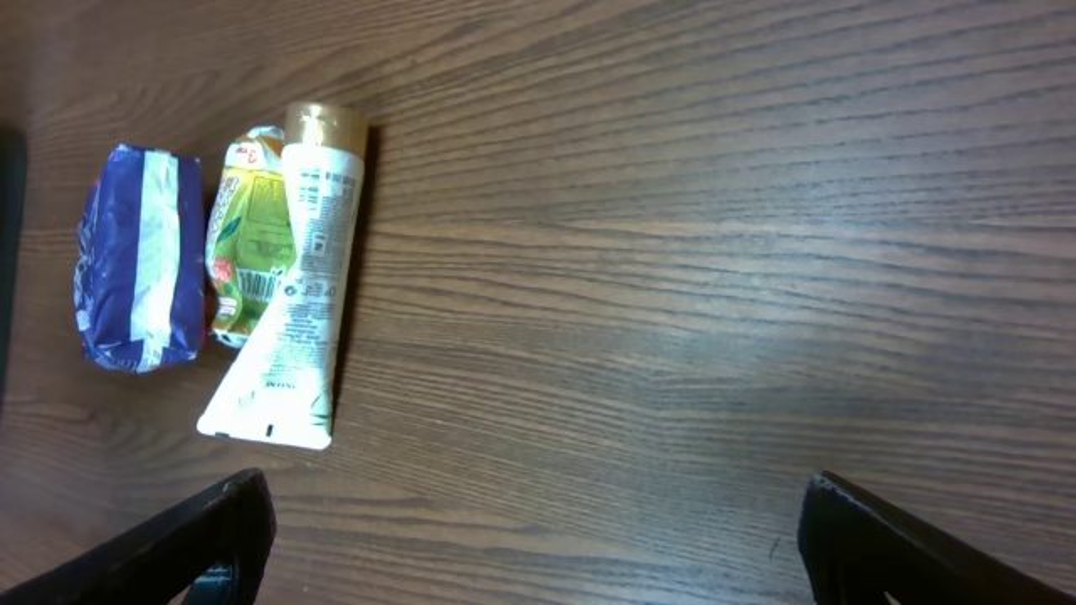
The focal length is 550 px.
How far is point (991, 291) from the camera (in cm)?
21.3
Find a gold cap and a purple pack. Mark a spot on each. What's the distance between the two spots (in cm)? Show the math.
Gold cap: pixel (323, 125), depth ~ 31.3 cm
Purple pack: pixel (140, 283), depth ~ 32.0 cm
Difference across the image ~ 14.4 cm
Depth difference = 32.0 - 31.3 = 0.7 cm
Total distance = sqrt(difference across the image**2 + depth difference**2) = sqrt(14.4**2 + 0.7**2) = 14.4 cm
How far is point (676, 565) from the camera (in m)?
0.26
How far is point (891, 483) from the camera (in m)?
0.23
